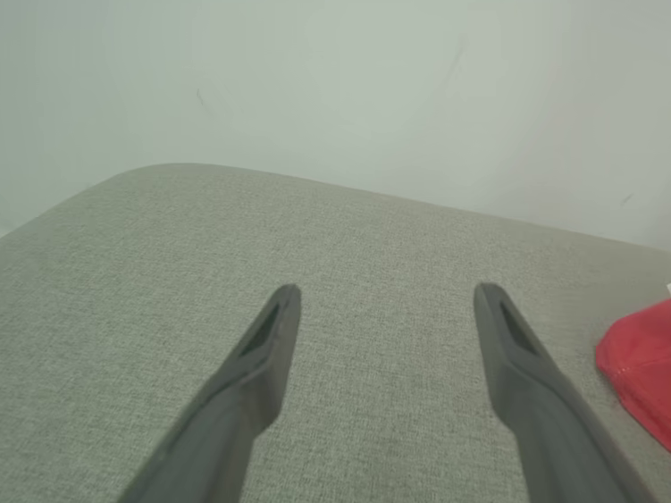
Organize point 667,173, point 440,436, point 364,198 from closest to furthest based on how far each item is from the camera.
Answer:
point 440,436 → point 364,198 → point 667,173

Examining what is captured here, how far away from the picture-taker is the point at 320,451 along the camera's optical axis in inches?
7.29

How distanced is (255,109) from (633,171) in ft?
1.645

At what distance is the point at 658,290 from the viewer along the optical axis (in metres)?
0.312

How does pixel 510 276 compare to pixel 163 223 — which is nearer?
pixel 510 276

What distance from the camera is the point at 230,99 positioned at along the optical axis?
59.6cm

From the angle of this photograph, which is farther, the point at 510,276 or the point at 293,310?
the point at 510,276

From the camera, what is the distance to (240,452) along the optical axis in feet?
0.242

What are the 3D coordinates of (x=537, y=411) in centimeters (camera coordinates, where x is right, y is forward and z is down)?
(3.4, 6.8, 2.7)

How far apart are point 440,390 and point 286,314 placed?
0.143 meters

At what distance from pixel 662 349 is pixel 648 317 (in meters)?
0.020

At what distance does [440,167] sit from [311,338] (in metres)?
0.404

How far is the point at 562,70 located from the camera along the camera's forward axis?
1.629 feet

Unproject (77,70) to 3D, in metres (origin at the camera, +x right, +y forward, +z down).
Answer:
(-0.344, 0.622, -0.243)

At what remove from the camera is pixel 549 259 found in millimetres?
339

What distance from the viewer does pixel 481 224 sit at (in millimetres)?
394

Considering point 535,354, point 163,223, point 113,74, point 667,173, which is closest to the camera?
point 535,354

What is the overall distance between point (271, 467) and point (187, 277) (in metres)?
0.148

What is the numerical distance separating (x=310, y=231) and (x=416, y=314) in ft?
0.398

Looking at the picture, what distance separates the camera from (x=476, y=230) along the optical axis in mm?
380

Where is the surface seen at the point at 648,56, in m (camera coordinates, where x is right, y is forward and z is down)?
(0.362, 0.470, -0.229)

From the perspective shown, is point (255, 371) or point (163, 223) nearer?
point (255, 371)

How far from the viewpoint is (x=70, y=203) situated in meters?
0.403
